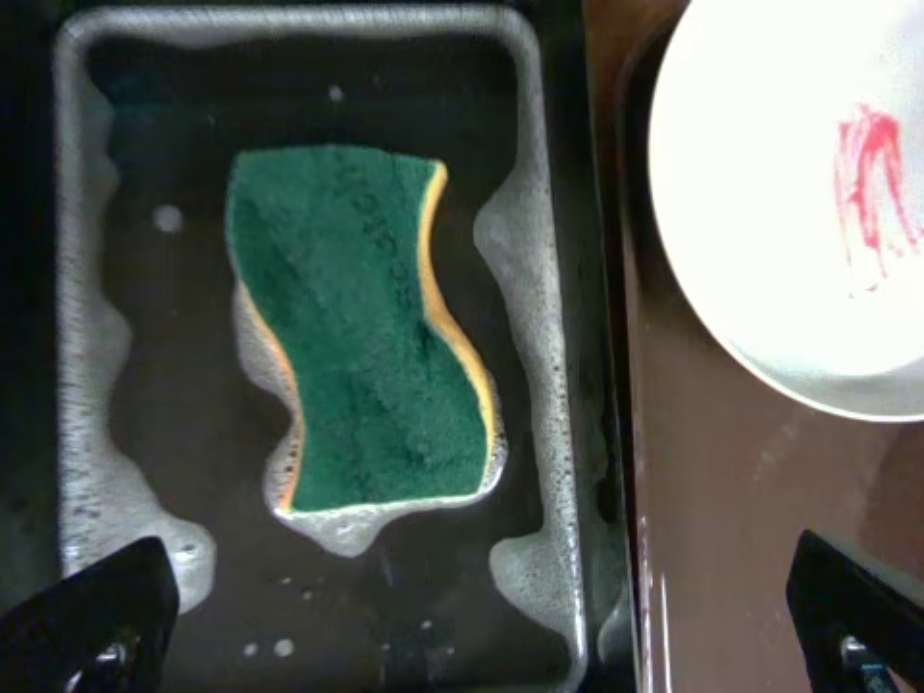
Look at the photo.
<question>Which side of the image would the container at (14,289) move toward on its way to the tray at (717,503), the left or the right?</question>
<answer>right</answer>
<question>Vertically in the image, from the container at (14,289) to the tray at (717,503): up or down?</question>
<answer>down</answer>
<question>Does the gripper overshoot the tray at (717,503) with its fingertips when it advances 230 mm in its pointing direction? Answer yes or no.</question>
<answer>Yes.</answer>
